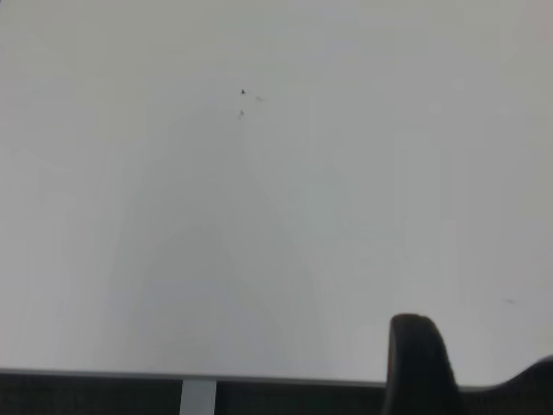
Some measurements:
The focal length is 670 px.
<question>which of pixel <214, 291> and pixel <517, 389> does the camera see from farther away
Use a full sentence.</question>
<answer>Of the pair pixel <214, 291> and pixel <517, 389>, the one farther out is pixel <517, 389>.</answer>
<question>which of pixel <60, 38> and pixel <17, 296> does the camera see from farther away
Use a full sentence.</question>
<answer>Of the pair pixel <60, 38> and pixel <17, 296>, the one farther out is pixel <60, 38>.</answer>
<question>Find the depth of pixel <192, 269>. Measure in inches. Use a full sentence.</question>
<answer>From where the picture was taken, pixel <192, 269> is about 19.6 inches away.</answer>
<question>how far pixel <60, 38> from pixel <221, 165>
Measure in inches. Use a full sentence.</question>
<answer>Going straight from pixel <60, 38> to pixel <221, 165> covers 7.5 inches.</answer>
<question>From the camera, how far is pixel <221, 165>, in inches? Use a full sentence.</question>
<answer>The distance between the lens and pixel <221, 165> is 21.2 inches.</answer>
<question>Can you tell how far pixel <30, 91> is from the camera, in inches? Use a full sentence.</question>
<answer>From the viewpoint of this photo, pixel <30, 91> is 22.5 inches away.</answer>
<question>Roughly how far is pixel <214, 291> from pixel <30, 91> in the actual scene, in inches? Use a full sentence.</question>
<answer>Pixel <214, 291> and pixel <30, 91> are 9.4 inches apart.</answer>
